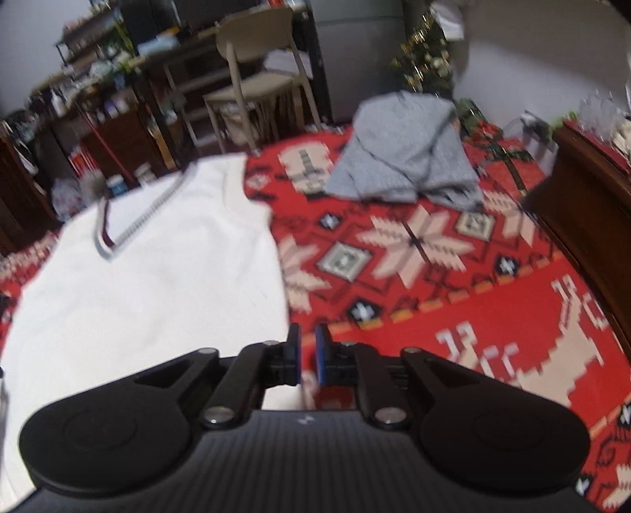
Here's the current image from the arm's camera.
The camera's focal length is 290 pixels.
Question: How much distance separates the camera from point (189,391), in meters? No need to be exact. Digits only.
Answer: 0.06

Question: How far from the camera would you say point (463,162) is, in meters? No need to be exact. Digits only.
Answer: 0.26

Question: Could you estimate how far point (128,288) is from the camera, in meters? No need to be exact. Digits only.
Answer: 0.27

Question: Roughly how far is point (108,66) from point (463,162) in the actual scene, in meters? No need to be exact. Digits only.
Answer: 2.02

